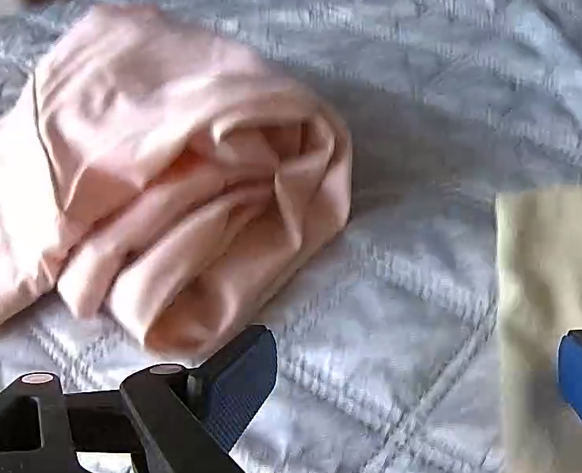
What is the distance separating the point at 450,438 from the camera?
6.13 inches

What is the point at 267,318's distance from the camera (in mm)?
197

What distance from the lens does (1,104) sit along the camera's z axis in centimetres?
33.9

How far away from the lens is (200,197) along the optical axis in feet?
0.677

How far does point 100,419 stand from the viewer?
0.098 meters

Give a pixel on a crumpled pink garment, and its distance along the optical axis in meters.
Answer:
(154, 181), 0.203 meters

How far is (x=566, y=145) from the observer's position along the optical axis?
239mm

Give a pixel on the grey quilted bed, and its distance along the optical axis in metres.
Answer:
(439, 85), 0.284 metres

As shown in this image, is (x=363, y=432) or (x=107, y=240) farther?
(x=107, y=240)

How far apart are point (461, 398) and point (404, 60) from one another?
20.3cm

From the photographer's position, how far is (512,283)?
18.4 cm

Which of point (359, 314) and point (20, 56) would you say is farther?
point (20, 56)

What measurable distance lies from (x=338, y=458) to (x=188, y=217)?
9.4cm

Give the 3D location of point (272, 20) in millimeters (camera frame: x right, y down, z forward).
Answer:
(-15, -137, 363)

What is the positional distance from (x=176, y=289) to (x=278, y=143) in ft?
0.206

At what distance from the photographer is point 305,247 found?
0.213m

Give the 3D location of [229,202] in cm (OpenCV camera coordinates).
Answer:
(-2.2, -1.2, 20.5)

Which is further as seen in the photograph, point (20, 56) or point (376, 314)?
point (20, 56)

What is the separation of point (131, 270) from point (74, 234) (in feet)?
0.084
